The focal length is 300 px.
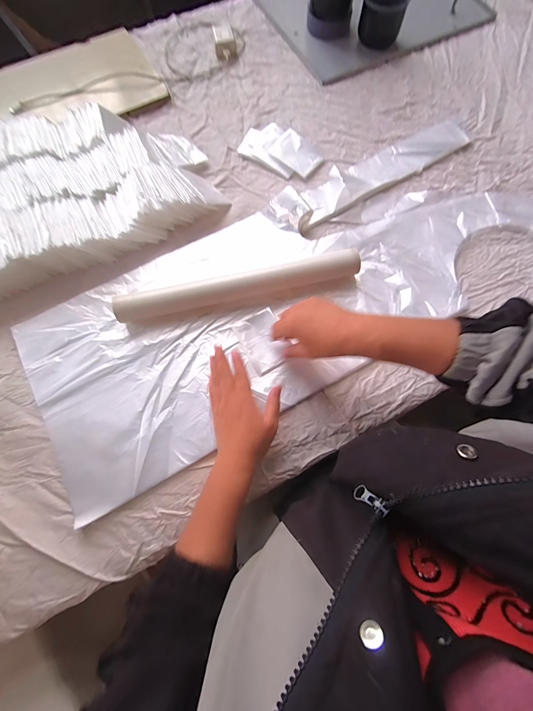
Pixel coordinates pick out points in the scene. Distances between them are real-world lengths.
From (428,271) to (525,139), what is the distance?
0.339 m

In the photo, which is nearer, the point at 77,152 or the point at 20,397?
the point at 20,397

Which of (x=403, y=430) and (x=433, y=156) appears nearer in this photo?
(x=403, y=430)

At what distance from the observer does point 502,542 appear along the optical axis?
143 mm

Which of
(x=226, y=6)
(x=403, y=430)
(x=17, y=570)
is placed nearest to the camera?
(x=403, y=430)

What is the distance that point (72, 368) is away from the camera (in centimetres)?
41.9

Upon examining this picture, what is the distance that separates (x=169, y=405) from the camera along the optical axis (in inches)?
16.12

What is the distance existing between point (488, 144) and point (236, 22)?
23.55 inches

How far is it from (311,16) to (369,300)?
654 millimetres

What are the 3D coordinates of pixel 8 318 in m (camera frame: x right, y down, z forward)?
(-0.396, -0.057, 0.454)

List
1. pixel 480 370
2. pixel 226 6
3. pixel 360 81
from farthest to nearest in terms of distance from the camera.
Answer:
pixel 226 6 > pixel 360 81 > pixel 480 370

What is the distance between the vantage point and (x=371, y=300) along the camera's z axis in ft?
1.482

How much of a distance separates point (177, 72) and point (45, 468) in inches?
30.03

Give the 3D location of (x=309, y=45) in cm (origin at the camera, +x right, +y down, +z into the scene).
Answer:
(9.2, -65.8, 62.9)

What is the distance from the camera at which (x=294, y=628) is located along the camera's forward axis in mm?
184

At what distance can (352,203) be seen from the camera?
1.636 feet

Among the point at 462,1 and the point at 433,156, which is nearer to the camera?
the point at 433,156

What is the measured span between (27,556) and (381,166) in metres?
0.785

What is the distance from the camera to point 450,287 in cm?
45.1

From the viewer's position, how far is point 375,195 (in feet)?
1.696

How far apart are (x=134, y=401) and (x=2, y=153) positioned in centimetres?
44.7

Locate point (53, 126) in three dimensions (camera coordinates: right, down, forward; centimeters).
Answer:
(-35.7, -38.4, 49.7)

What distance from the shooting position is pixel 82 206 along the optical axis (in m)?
0.452
